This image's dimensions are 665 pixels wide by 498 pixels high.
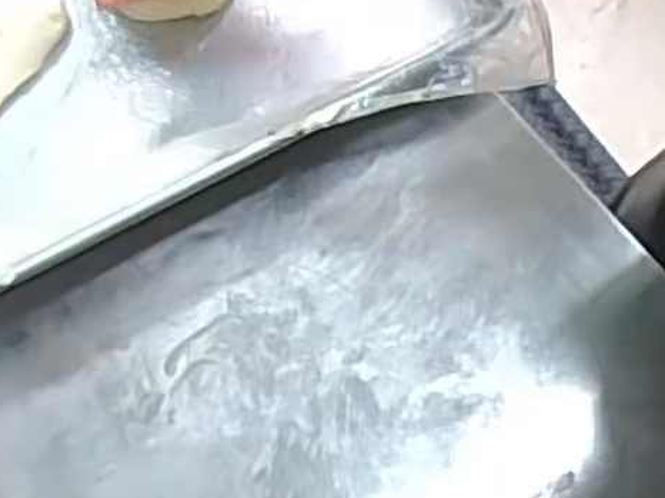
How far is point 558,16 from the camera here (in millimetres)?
1500

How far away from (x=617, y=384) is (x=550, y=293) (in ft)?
0.18

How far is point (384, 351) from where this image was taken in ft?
1.61

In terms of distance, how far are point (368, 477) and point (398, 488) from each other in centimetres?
1.5

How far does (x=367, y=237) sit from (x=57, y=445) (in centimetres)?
18.1

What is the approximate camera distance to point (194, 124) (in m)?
0.54

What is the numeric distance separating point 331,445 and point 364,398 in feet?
0.09

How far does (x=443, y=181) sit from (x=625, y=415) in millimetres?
147

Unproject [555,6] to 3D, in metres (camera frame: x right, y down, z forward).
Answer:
(0.334, -0.363, 1.498)

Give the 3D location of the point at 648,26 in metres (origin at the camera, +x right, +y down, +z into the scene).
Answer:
(0.478, -0.336, 1.505)

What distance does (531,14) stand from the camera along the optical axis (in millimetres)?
483

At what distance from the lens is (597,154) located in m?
1.39

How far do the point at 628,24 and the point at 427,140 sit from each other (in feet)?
3.59

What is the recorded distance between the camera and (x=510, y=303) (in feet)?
1.62

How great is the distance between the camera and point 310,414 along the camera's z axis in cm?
48.4

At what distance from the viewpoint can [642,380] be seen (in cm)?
48.4

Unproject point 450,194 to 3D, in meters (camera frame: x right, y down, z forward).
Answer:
(0.060, -0.028, 0.512)

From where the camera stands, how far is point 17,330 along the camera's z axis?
510 millimetres
